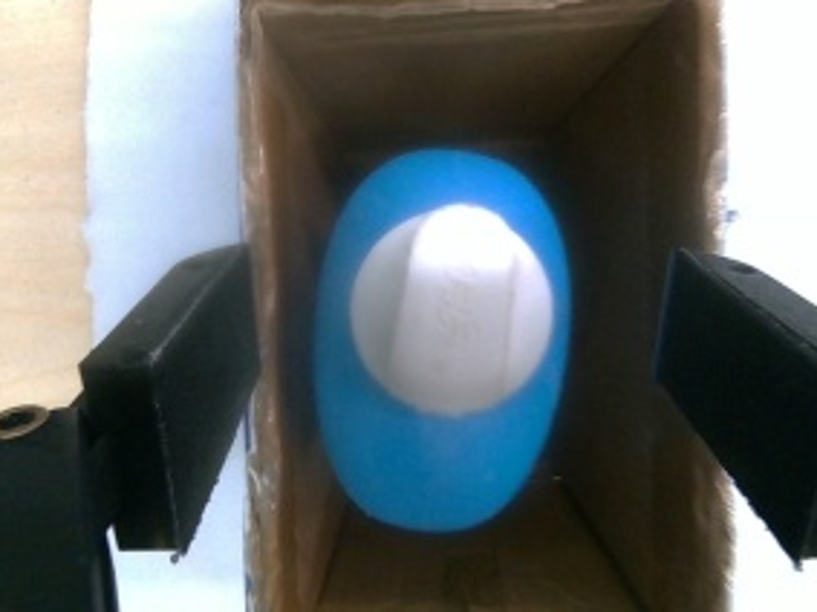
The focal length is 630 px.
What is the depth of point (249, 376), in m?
0.099
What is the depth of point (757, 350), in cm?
7.8
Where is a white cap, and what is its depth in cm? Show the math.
Pixel: (451, 293)
Edge pixels: (380, 240), (523, 383)
Size in pixels = √((523 - 380)² + (383 - 240)²) = 202 px
True size ≈ 3.2 cm
Depth = focal length · true size / size in pixels = 630 · 3.2 / 202 = 10.0 cm
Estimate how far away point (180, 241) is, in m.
0.302
